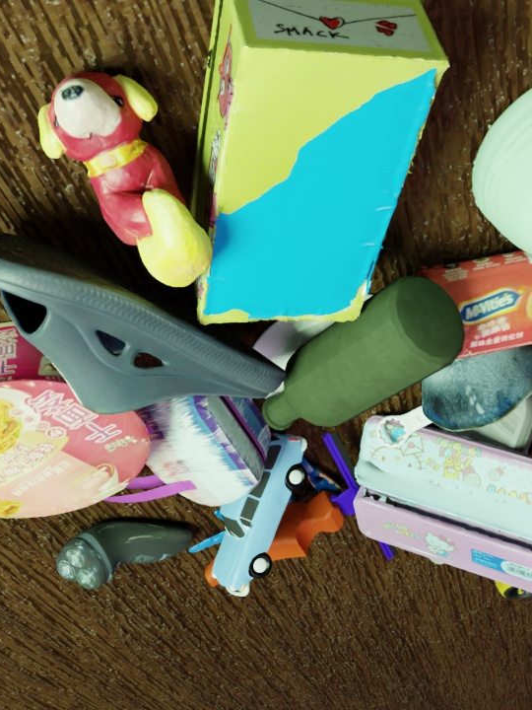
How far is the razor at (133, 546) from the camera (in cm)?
90.6
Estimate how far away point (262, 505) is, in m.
0.796
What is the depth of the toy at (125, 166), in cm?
53.5
